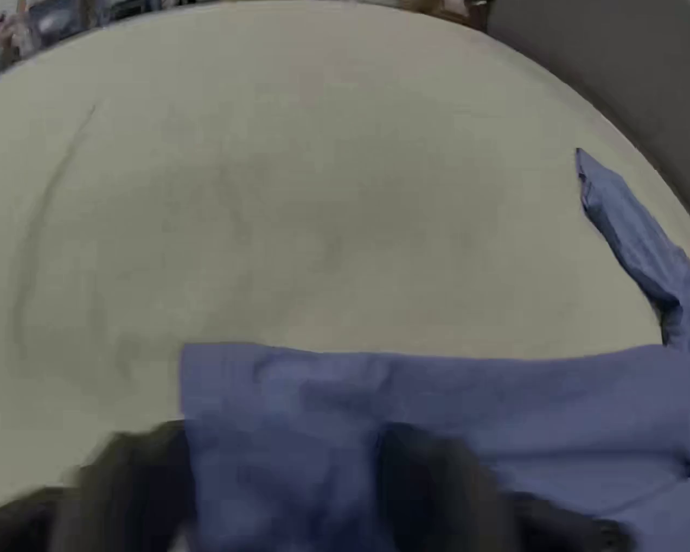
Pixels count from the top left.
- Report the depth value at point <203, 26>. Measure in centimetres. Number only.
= 39.2
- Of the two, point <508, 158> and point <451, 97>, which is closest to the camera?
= point <508, 158>
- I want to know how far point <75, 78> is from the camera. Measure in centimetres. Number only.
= 26.3
